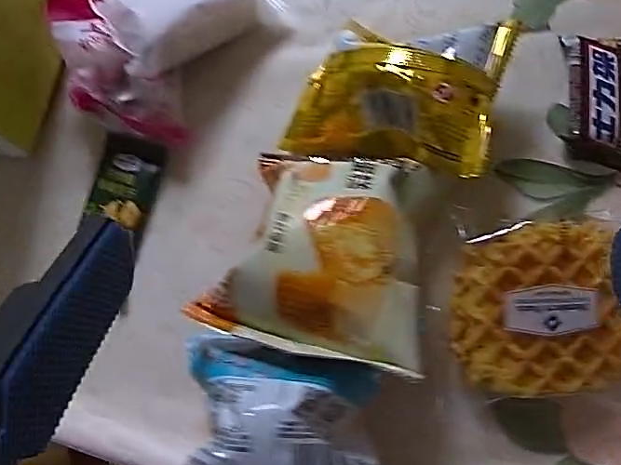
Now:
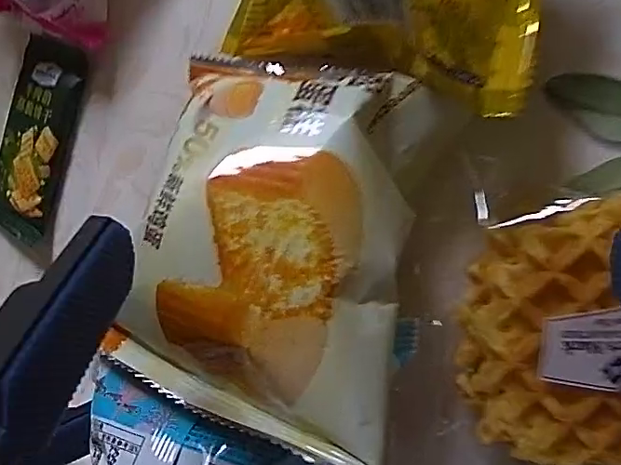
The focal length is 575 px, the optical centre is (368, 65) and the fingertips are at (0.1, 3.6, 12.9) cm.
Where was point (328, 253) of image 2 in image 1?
[381, 250]
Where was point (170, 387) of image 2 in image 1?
[286, 336]
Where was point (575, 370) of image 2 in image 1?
[526, 323]
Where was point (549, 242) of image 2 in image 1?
[503, 251]
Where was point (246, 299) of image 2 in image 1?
[335, 277]
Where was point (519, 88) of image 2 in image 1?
[480, 163]
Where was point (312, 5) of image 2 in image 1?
[352, 117]
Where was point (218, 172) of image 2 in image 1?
[310, 211]
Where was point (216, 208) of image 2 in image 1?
[313, 229]
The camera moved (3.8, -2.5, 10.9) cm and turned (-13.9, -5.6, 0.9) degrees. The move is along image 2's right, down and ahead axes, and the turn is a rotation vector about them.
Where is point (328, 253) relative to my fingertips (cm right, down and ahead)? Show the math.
Match in image 1: (381, 250)
Lens distortion: small
Corrected for the turn = (381, 250) rotated by (13.9, 5.6, -0.9) degrees = (438, 105)
Shift in y = 105 - 253 = -148 px
Pixels from centre = 105 - 65 = 40 px
Depth = (focal length * move down - pixels from centre * move ahead) / shift = (575 * (-2.5) - 40 * 10.9) / (-148) = (-1437.5 - 436) / (-148) = -1873.5 / (-148) = 12.7 cm
Right of the camera = (x - centre x) * depth / focal length = (328 - 368) * 12.7 / 575 = -0.9 cm
Down from the camera = (y - centre y) * depth / focal length = (253 - 65) * 12.7 / 575 = 4.2 cm
Offset = (right, down, depth) - fingertips = (-0.9, 4.2, 12.7) - (0.1, 3.6, 12.9) = (-1.0, 0.6, -0.2) cm
Would closing now pinch that exact spot? yes
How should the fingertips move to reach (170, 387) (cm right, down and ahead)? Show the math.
Match in image 1: (286, 336)
Lens distortion: noticeable, but triangulation still works here
Corrected for the turn = (286, 336) rotated by (13.9, 5.6, -0.9) degrees = (350, 179)
Shift in y = 179 - 387 = -208 px
Pixels from centre = 179 - 65 = 114 px
Depth = (focal length * move down - pixels from centre * move ahead) / shift = (575 * (-2.5) - 114 * 10.9) / (-208) = (-1437.5 - 1242.6) / (-208) = -2680.1 / (-208) = 12.9 cm
Right of the camera ~ -5.3 cm
Down from the camera ~ 8.6 cm
Offset = (right, down, depth) - fingertips = (-5.3, 8.6, 12.9) - (0.1, 3.6, 12.9) = (-5.4, 5.0, 0.0) cm
Would closing now pinch that exact spot? no
